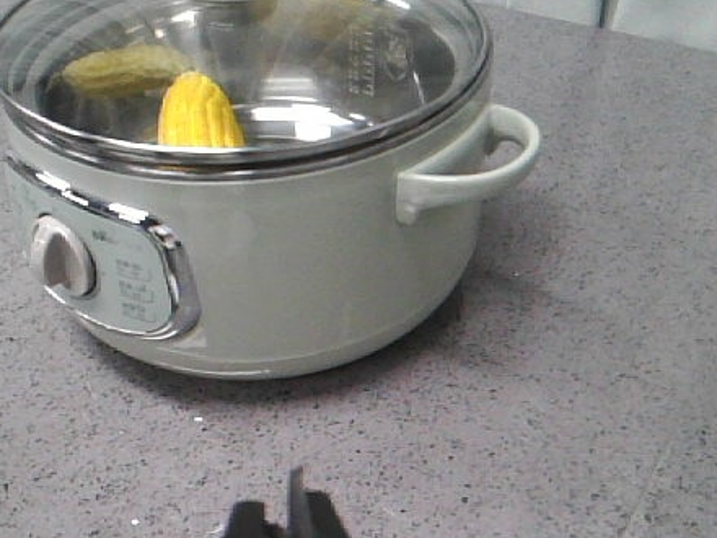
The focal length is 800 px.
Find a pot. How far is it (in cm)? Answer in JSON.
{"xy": [276, 256], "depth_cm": 33.7}
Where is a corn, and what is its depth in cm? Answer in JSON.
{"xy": [196, 118], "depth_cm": 42.9}
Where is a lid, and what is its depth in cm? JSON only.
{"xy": [359, 66], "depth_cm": 46.7}
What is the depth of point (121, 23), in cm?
45.4
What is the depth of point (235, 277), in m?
0.342
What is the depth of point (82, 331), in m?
0.454
